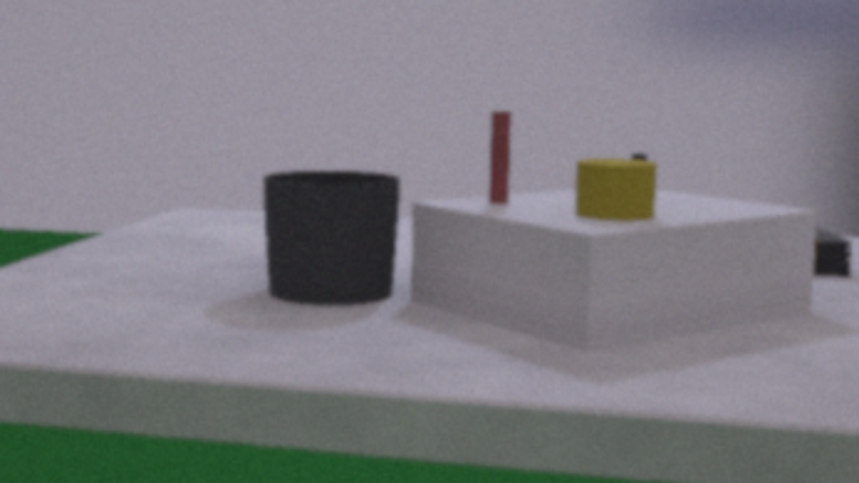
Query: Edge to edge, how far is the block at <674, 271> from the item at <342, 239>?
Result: Around 1.1 centimeters.
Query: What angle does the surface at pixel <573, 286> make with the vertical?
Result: Around 0°.
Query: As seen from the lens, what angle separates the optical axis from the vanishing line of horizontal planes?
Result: Around 9°.
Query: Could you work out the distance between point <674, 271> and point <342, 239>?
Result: Around 18.3 centimeters.
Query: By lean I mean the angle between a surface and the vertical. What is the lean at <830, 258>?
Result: Around 0°.
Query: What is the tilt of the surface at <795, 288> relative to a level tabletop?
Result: Around 90°.
